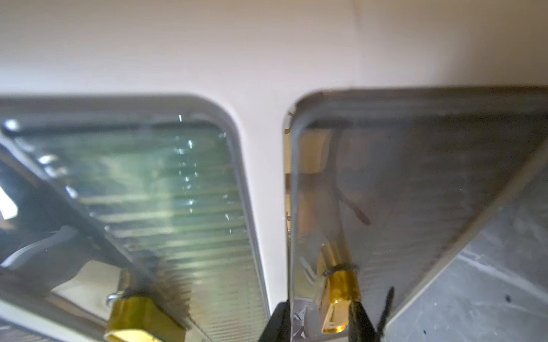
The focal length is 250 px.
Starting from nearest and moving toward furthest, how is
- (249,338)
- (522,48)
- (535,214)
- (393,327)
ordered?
(522,48) → (535,214) → (249,338) → (393,327)

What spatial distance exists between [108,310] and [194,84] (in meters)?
0.09

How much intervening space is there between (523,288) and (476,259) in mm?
20

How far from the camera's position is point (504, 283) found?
8.5cm

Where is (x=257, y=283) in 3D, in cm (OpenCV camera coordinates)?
(-0.5, 3.8, 9.3)

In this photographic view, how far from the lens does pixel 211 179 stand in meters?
0.06

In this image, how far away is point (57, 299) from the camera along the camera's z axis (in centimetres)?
8.8

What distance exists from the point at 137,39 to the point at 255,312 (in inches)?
4.25

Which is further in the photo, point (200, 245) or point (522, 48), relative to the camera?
point (200, 245)

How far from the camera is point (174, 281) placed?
0.285 ft

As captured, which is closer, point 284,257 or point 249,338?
point 284,257

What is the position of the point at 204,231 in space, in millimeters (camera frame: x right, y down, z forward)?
(-17, 15, 68)

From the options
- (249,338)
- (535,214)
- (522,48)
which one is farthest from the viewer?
(249,338)

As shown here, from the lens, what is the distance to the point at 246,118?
0.151 feet

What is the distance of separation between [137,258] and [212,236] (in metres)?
0.02

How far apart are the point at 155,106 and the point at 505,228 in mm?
118

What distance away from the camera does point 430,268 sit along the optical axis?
0.11m

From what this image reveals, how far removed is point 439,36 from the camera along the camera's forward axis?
0.04 meters

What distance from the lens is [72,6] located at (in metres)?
0.04

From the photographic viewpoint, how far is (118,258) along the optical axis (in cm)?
7.5

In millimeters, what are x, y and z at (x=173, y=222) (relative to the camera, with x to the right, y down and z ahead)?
(-23, 12, 65)

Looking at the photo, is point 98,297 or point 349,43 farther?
point 98,297

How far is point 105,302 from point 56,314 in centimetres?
1.5
